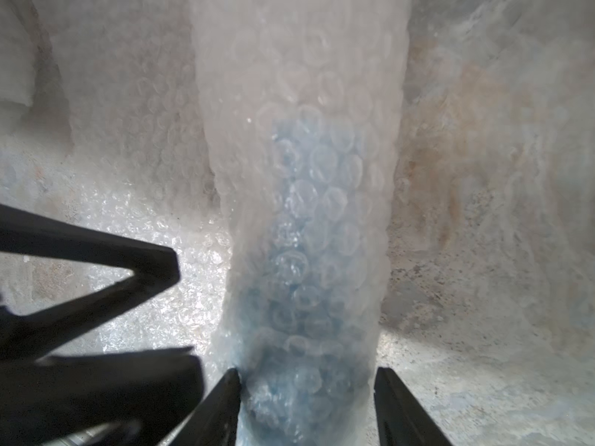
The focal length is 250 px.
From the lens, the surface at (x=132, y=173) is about 17.5cm away.
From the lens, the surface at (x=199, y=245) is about 16.1cm away.
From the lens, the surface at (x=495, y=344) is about 11.1cm away.
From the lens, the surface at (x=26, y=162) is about 21.0cm away.
